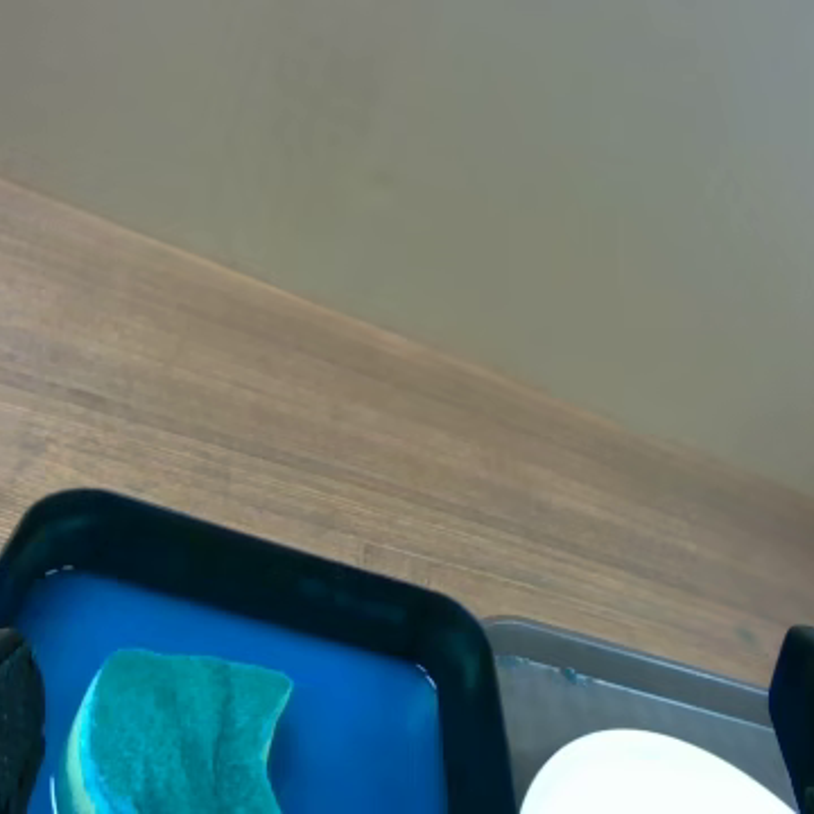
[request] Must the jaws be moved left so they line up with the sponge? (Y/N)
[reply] Y
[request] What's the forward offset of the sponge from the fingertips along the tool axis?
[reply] 0.089 m in the pointing direction.
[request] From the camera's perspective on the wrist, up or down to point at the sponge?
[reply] It has to go down to point at the sponge.
